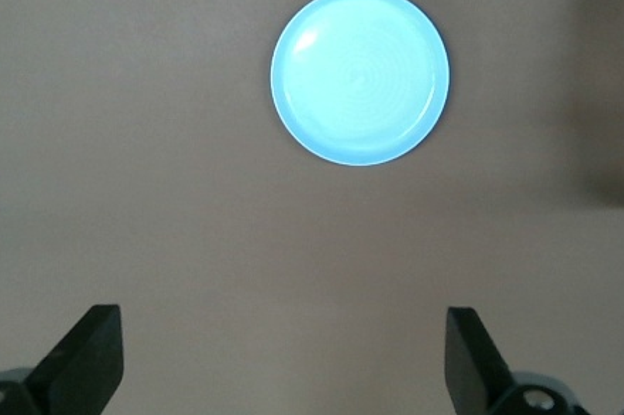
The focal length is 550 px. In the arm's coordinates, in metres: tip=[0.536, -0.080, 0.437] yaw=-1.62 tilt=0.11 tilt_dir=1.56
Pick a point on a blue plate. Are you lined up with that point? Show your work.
Blue plate: at (359, 78)
Going straight down, the gripper lands at: (352, 150)
Offset right in the picture: about 0.009 m
Offset up in the picture: about 0.078 m
Picture right, in the arm's axes = (cos(yaw), sin(yaw)) = (cos(-1.62), sin(-1.62)) = (-0.049, -0.999)
Picture up, in the arm's axes = (-sin(yaw), cos(yaw)) = (0.999, -0.049)
Move = offset right * picture right + offset up * picture up = 0.009 * (-0.049, -0.999) + 0.078 * (0.999, -0.049) = (0.077, -0.013) m
Target = tip + move = (0.536, -0.080) + (0.077, -0.013) = (0.613, -0.093) m
Length of the move = sqrt(0.077^2 + (-0.013)^2) = 0.078 m
Lined up (within 0.02 m)? 0.078 >= 0.02, so no
